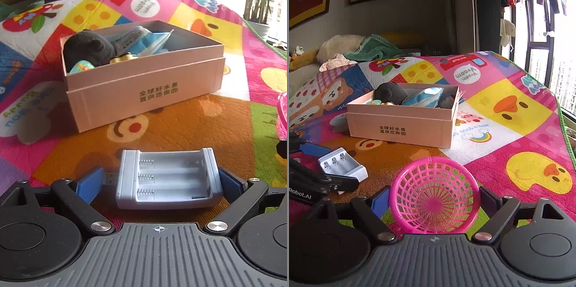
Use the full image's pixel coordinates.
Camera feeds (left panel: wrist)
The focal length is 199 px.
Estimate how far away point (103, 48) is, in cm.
24.8
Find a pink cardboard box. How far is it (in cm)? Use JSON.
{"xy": [148, 84], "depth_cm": 21.3}
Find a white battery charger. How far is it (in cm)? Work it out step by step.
Pixel: (167, 179)
Endpoints: (116, 181), (220, 178)
Size in the image = sqrt((220 - 116)**2 + (181 - 178)**2) = 104 px
Actual size ~ 7.1 cm
Distance from the camera = focal length * actual size / size in the image = 199 * 7.1 / 104 = 13.6 cm
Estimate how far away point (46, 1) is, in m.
0.690
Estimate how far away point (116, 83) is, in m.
0.193
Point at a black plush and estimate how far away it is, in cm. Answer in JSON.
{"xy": [88, 48], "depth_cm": 24.3}
